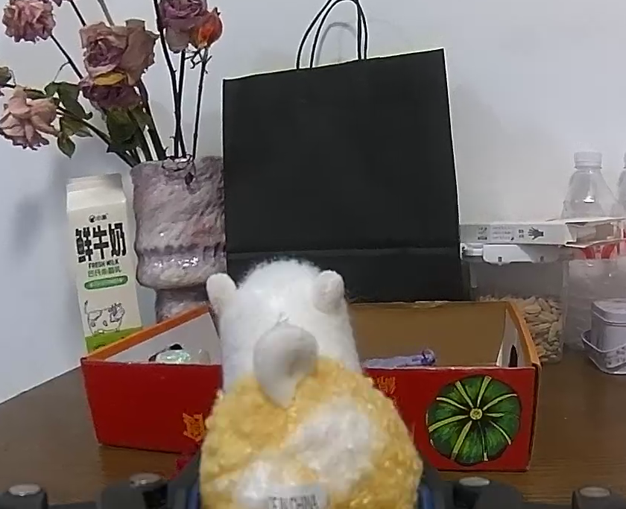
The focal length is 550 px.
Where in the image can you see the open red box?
[473, 413]

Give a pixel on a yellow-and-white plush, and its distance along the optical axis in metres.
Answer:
(309,458), 0.099 metres

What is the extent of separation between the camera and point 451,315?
534mm

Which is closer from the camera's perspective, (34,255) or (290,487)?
(290,487)

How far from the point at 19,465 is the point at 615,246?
0.611 metres

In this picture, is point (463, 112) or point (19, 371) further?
point (19, 371)

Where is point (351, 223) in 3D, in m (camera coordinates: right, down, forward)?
(0.039, -0.032, 0.568)

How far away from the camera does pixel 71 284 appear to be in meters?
0.815

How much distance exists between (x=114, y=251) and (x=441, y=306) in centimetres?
36.7

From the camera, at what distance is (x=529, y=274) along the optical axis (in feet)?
1.742

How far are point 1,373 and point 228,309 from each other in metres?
0.917

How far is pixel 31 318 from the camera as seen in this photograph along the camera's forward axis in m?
0.846

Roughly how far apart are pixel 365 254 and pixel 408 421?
25.9cm

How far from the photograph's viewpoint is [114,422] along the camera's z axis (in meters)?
0.390

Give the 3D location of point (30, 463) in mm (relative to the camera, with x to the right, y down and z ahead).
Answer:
(-219, 155, 366)

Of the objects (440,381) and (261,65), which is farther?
(261,65)

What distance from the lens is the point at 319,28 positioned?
66.3 cm

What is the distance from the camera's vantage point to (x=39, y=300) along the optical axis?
2.747 ft

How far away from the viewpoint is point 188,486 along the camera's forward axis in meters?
0.102
